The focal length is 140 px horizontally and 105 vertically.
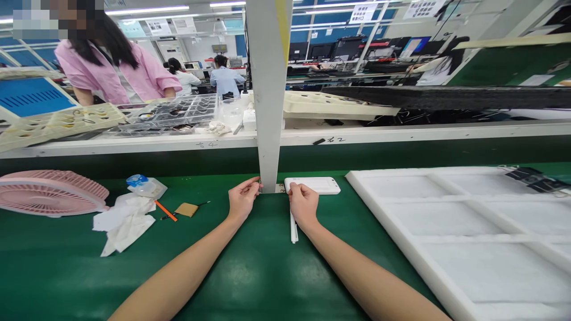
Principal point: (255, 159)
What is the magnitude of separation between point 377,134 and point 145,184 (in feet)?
1.918

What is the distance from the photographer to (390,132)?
29.5 centimetres

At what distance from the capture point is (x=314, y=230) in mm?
288

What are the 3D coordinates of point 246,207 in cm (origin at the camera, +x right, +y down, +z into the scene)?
(-2.0, 14.6, 31.9)

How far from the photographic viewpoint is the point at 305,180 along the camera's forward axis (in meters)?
0.420

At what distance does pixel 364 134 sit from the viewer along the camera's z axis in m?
0.295

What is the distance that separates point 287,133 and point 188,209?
1.219 ft

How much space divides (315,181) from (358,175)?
13.4 cm

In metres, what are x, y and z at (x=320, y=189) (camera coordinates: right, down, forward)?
(0.182, 0.112, 0.390)

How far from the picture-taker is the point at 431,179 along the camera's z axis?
0.410 m

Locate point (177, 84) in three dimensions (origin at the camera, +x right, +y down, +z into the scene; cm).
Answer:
(-53.6, -67.5, 95.7)

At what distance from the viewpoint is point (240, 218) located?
0.316 meters

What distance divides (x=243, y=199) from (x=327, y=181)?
260mm

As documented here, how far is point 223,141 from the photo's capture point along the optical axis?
0.971 ft

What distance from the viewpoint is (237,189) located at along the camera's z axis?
34.9 centimetres

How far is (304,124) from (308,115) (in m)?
0.092

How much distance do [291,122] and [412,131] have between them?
0.838 feet

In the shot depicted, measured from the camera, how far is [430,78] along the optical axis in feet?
7.013
